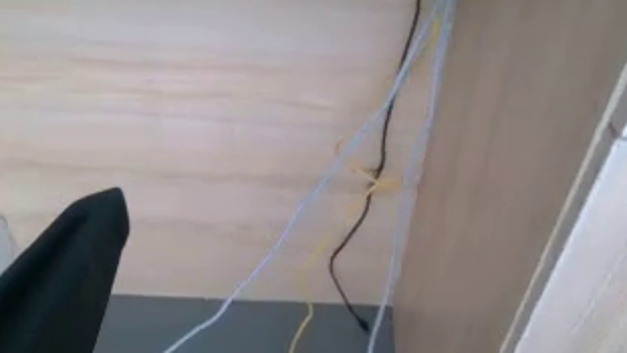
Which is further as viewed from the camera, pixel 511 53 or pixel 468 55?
pixel 468 55

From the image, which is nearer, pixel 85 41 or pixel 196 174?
pixel 85 41

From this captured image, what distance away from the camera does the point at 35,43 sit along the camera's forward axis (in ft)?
3.13

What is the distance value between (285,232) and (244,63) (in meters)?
0.33

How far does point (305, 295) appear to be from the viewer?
1.26 meters

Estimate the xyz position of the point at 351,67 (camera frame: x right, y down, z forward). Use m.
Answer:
(0.054, -0.143, 0.946)

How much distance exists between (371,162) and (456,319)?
359mm

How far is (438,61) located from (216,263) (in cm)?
55.7

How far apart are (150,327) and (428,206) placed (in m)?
0.58

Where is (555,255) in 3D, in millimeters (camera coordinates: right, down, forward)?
(172, 57, 473)

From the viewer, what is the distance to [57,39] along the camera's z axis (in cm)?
94.9

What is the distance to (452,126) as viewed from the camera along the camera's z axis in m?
0.84

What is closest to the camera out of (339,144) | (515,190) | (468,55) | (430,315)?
(515,190)

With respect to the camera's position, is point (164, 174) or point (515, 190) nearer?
point (515, 190)

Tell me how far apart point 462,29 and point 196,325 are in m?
0.73

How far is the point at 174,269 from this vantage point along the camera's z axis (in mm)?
1237

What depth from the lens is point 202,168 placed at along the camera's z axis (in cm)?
107.9

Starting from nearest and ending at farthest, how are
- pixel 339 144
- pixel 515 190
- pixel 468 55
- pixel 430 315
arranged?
pixel 515 190 < pixel 468 55 < pixel 430 315 < pixel 339 144

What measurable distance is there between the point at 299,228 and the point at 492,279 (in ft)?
1.86

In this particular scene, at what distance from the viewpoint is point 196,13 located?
91.2 cm

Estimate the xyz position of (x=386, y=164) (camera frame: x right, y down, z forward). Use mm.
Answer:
(113, -13, 1047)

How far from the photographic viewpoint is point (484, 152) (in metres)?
0.68

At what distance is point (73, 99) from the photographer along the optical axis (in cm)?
100.9
